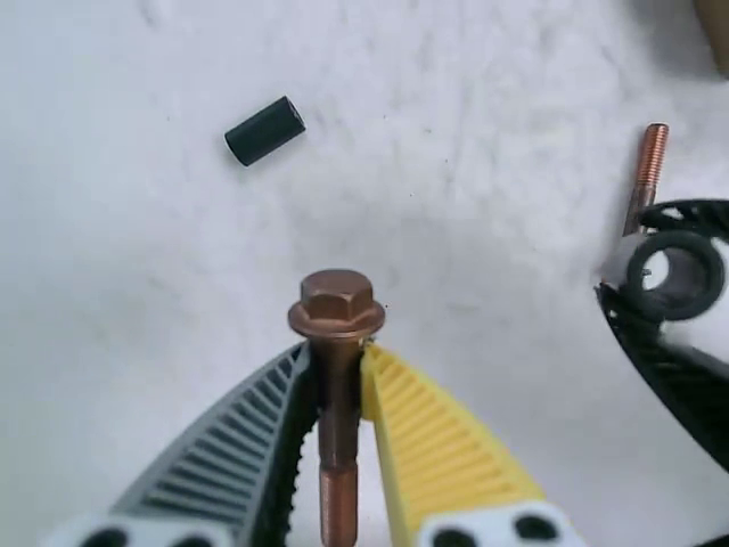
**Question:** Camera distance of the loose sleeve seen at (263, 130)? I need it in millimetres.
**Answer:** Roughly 253 mm

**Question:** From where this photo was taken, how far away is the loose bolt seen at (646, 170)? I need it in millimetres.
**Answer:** Roughly 245 mm

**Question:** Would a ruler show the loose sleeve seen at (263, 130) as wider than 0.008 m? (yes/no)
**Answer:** Yes

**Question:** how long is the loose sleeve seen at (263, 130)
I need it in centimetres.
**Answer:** Roughly 3.8 cm

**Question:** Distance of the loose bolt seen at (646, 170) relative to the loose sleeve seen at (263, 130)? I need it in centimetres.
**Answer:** Roughly 18.5 cm

